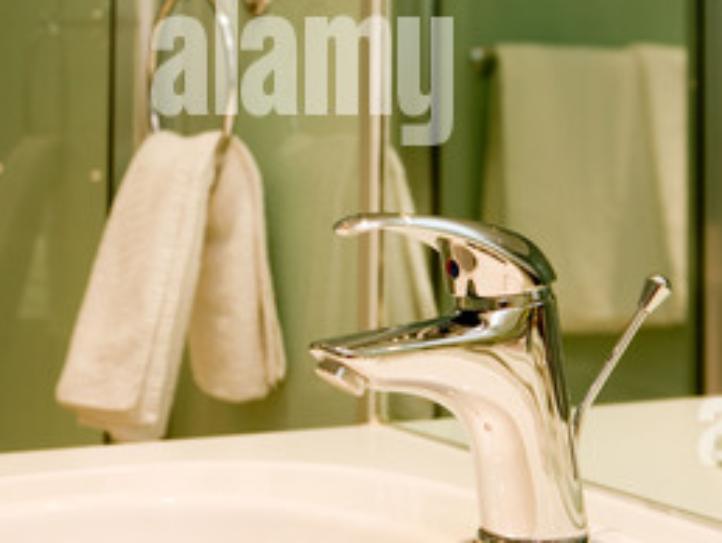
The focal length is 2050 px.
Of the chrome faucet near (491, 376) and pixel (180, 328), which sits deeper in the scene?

pixel (180, 328)

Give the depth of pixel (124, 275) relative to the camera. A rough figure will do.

Approximately 120 cm.

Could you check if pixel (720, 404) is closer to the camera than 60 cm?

Nope.

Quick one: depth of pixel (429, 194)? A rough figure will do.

Looks like 106 cm.

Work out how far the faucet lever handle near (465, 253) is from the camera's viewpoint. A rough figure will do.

Roughly 85 cm from the viewpoint.

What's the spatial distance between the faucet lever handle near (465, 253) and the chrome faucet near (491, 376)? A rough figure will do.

Around 5 cm, point to point.

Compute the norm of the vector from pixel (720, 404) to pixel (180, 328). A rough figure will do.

Looks like 38 cm.

